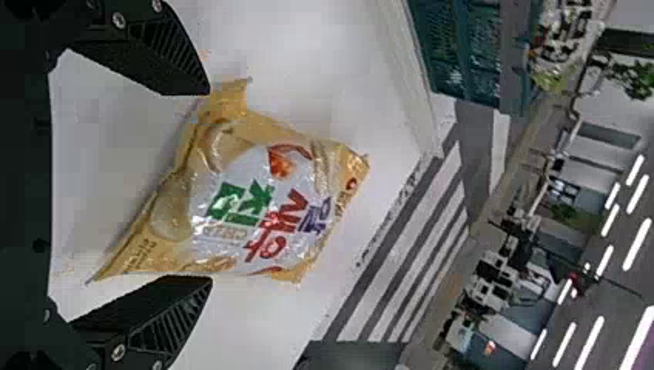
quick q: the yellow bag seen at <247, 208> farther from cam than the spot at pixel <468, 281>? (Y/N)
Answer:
N
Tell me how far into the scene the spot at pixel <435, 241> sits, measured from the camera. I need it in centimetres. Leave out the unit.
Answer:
435.8
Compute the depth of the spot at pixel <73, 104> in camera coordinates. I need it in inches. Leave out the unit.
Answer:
8.2
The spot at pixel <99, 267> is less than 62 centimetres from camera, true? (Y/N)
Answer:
Y
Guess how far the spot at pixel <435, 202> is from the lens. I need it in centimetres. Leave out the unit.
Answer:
364.7
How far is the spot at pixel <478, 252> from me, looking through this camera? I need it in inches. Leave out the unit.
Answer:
286.0
